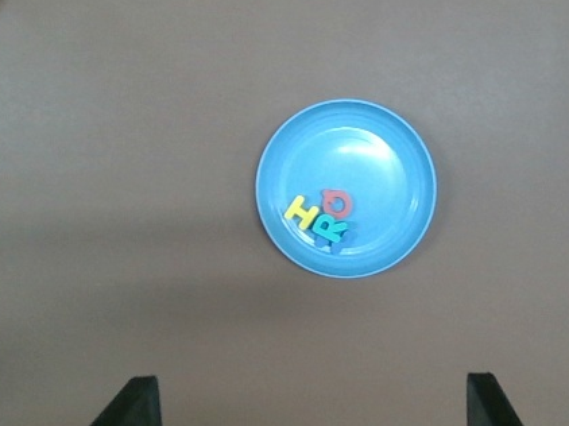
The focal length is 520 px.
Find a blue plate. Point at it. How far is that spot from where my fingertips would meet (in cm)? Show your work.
Where the fingertips would meet: at (315, 382), depth ≈ 16.4 cm
Blue plate: at (344, 175), depth ≈ 59.0 cm
Forward = object depth - fingertip depth = 59.0 - 16.4 = 42.6 cm
Right of the fingertips ≈ 0.5 cm
Down from the fingertips ≈ -7.8 cm
Straight-line distance = √(forward² + right² + down²) = √(42.6² + 0.5² + (-7.8)²) = 43.3 cm
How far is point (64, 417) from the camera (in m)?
0.622
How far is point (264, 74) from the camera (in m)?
0.587
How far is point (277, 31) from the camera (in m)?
0.583
